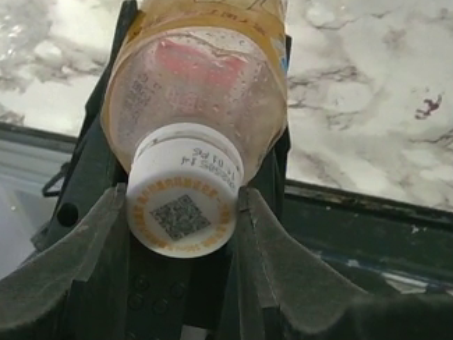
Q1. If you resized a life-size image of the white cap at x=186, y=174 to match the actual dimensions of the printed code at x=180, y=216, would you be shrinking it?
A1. Yes

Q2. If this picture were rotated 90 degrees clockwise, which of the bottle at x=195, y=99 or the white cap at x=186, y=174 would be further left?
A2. The white cap

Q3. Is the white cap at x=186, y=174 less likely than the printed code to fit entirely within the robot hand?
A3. Yes

